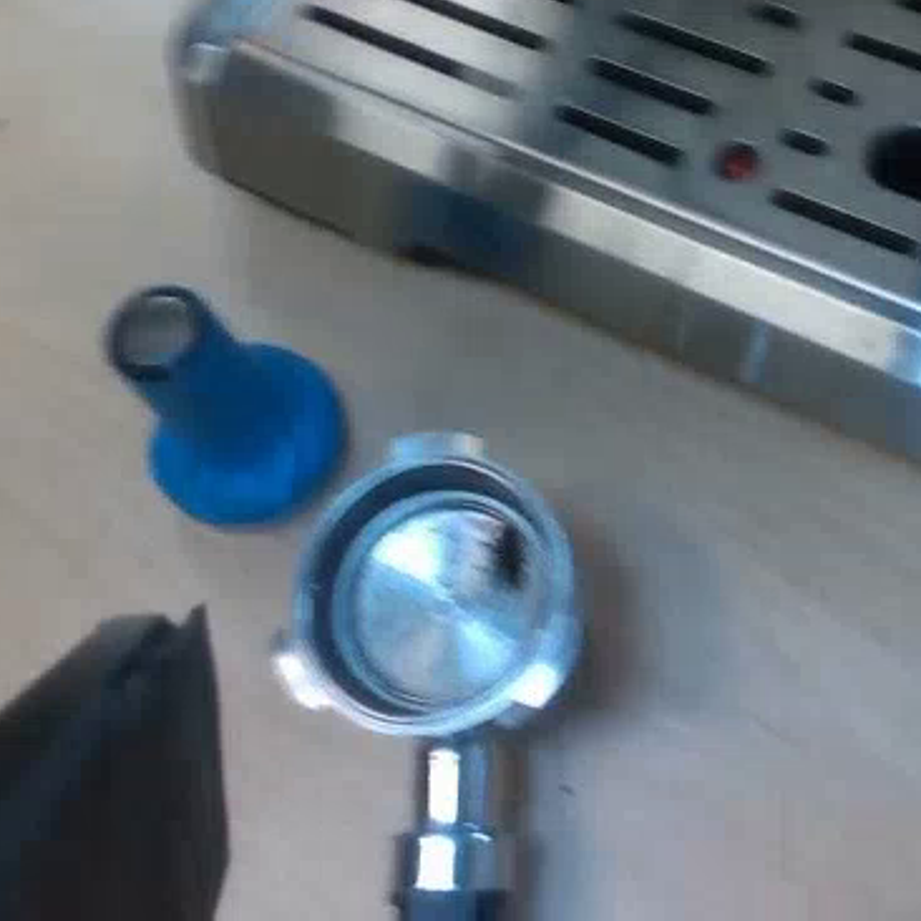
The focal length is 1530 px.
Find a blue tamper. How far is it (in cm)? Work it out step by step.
Position in the image: (225, 418)
Opposite edges: (166, 497), (256, 343)
Apparent span = √((256 - 166)² + (497 - 343)²) = 178 px
True span ≈ 4.7 cm
Depth = focal length · true span / apparent span = 1530 · 4.7 / 178 = 40.4 cm
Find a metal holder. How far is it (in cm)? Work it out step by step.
Position in the image: (426, 607)
Opposite edges: (283, 636), (550, 709)
Apparent span = √((550 - 283)² + (709 - 636)²) = 277 px
True span ≈ 5.7 cm
Depth = focal length · true span / apparent span = 1530 · 5.7 / 277 = 31.5 cm
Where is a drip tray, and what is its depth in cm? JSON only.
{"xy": [819, 192], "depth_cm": 35.7}
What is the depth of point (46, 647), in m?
0.398
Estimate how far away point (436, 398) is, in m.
0.413
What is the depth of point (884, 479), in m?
0.382
